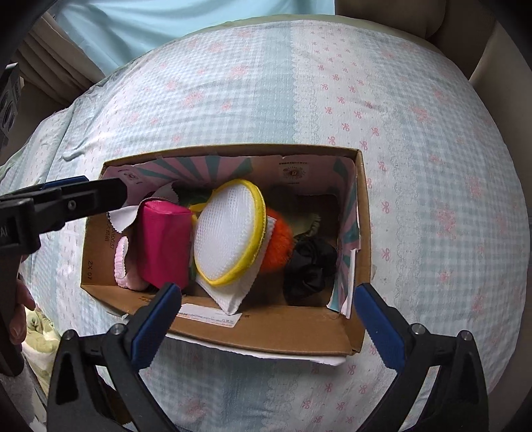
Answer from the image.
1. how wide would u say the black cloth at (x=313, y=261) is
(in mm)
42 millimetres.
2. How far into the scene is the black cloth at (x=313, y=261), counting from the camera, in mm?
197 millimetres.
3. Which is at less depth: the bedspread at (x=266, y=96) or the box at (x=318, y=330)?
The box.
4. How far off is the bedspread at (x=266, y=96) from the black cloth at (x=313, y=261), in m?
0.279 metres.
